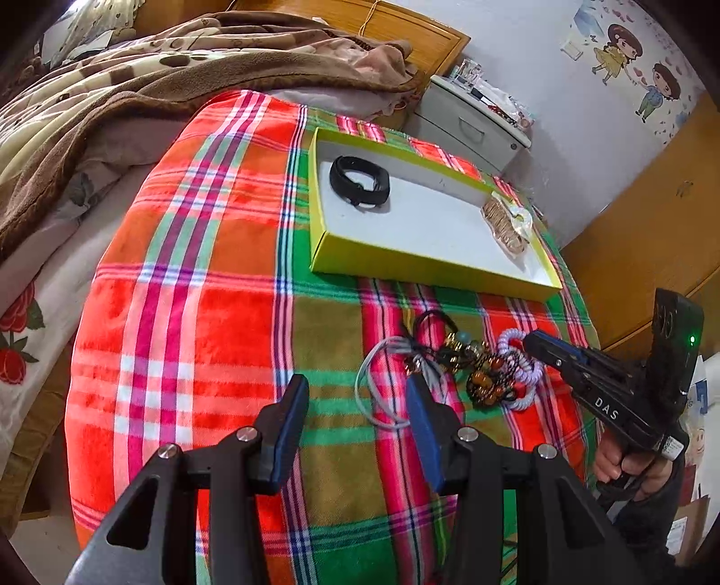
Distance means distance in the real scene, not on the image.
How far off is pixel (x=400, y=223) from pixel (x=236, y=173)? 147 mm
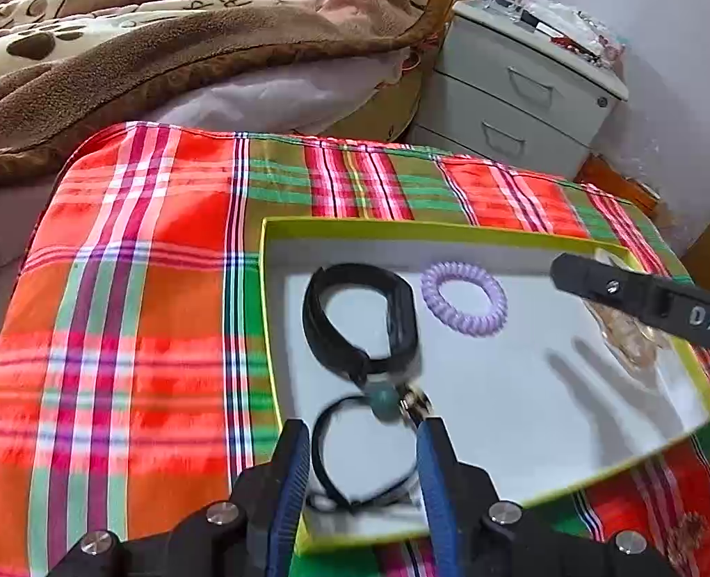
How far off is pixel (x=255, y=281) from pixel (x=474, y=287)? 130 mm
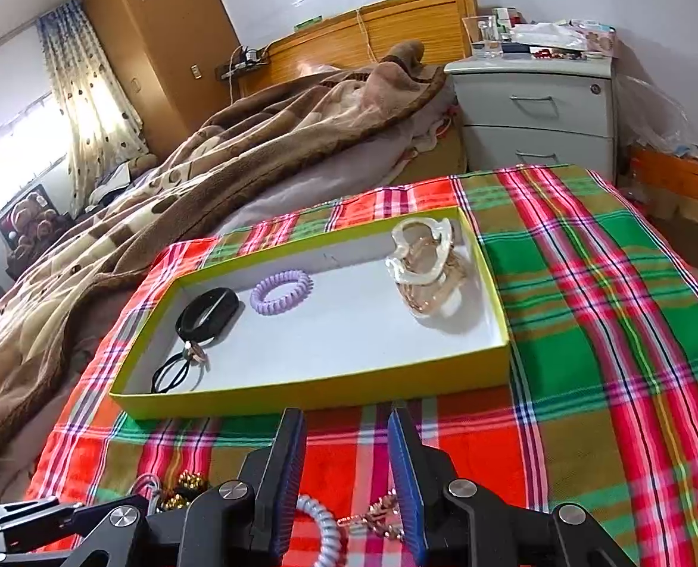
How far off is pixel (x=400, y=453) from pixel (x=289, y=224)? 354 mm
